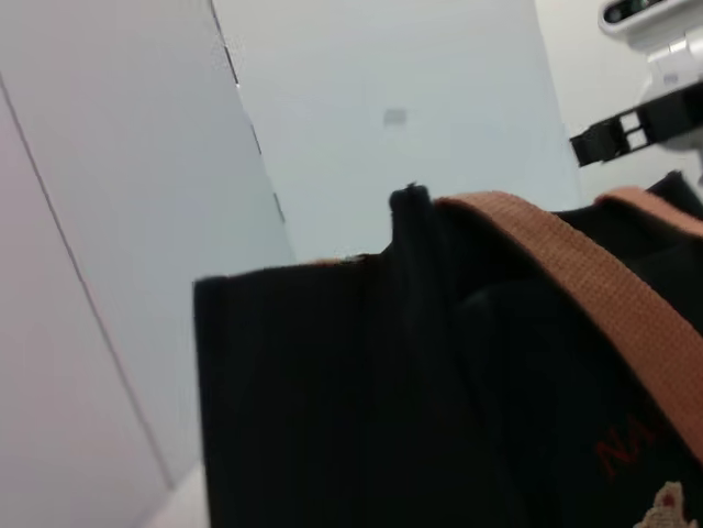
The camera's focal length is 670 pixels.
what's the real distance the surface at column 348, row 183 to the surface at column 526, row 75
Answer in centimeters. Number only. 27.0
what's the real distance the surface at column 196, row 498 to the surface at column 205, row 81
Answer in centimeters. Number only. 51.7
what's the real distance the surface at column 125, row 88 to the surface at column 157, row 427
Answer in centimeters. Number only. 35.7
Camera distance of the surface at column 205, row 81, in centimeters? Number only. 86.6
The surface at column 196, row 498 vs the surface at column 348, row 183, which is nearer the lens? surface at column 196, row 498
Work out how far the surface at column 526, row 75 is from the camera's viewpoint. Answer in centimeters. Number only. 84.6
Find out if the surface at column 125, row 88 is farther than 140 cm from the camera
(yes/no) No
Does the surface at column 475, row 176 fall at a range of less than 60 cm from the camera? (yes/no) No
